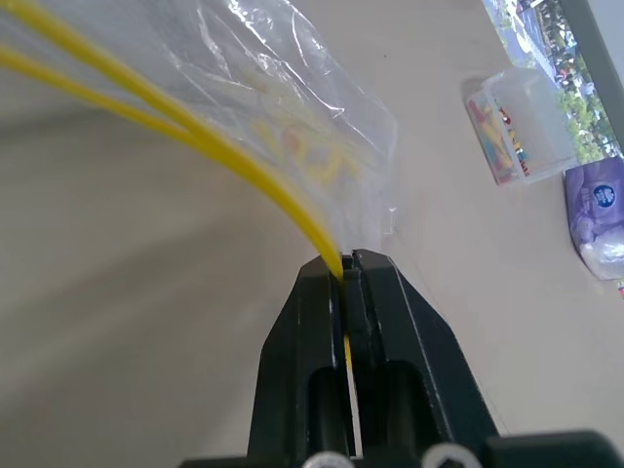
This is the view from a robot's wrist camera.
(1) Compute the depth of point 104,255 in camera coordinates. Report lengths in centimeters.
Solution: 11.3 cm
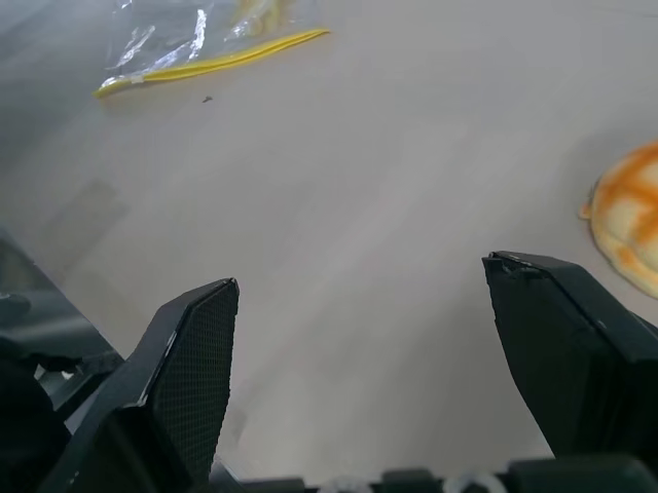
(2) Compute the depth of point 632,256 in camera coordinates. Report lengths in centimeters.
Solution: 17.8 cm
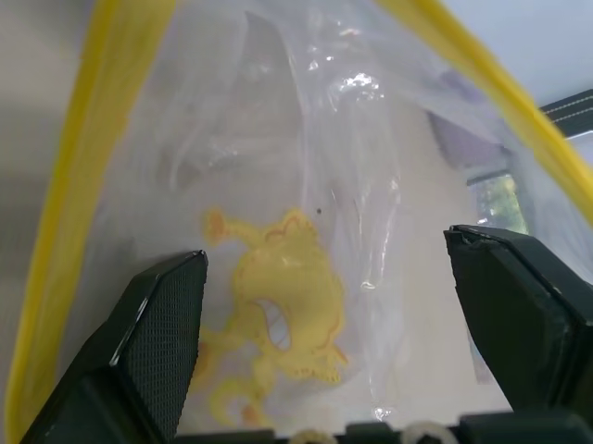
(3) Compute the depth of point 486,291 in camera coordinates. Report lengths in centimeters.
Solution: 7.7 cm
